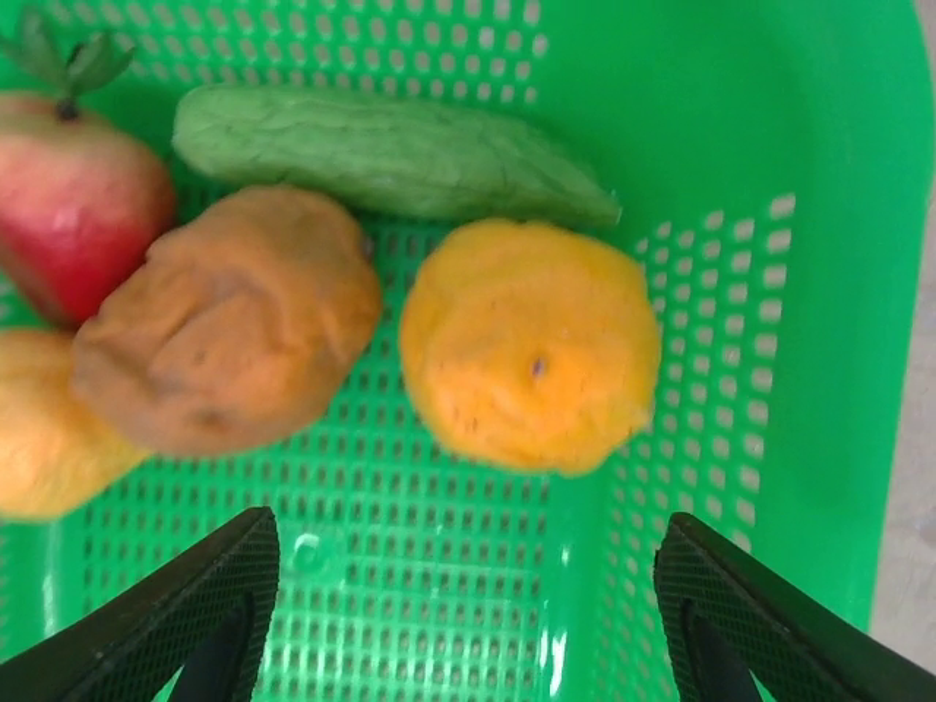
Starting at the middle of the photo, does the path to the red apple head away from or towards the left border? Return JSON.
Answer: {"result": "towards"}
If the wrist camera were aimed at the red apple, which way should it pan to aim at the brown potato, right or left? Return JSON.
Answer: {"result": "right"}
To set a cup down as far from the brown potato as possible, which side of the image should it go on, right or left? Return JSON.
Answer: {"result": "right"}
